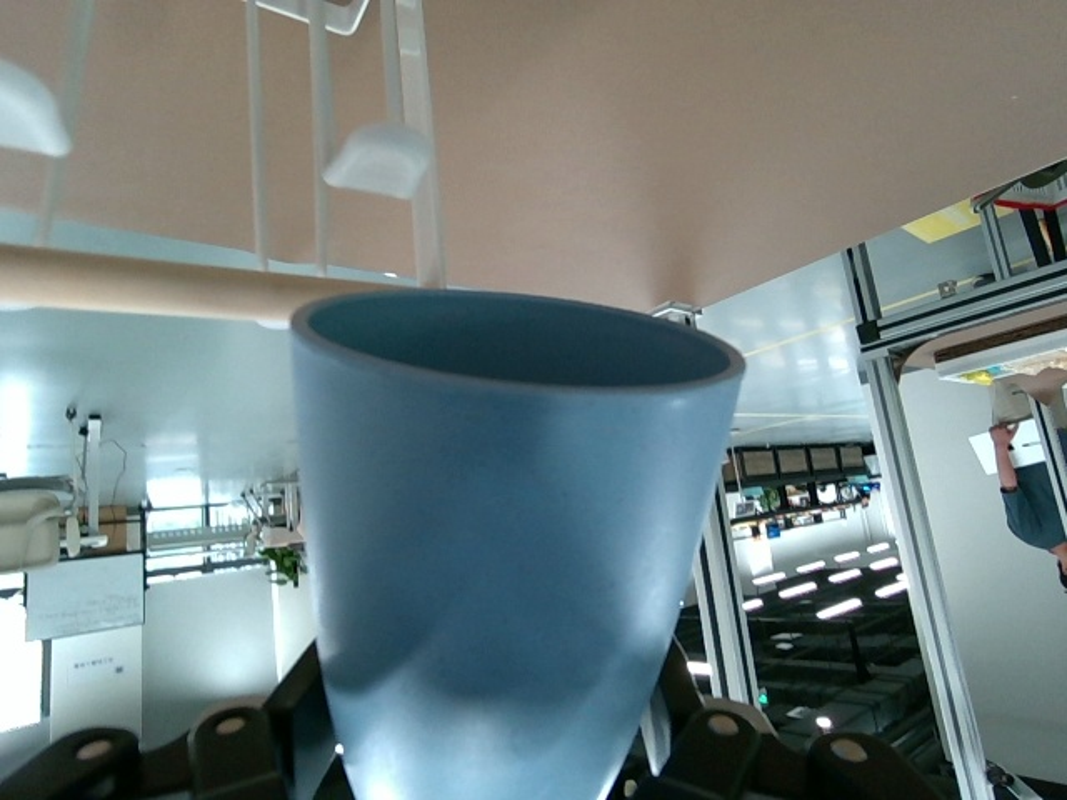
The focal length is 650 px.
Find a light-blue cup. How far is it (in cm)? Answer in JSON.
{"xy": [512, 450], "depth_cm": 8.7}
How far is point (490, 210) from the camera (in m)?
0.493
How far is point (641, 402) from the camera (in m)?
0.089
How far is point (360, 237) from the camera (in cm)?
50.6
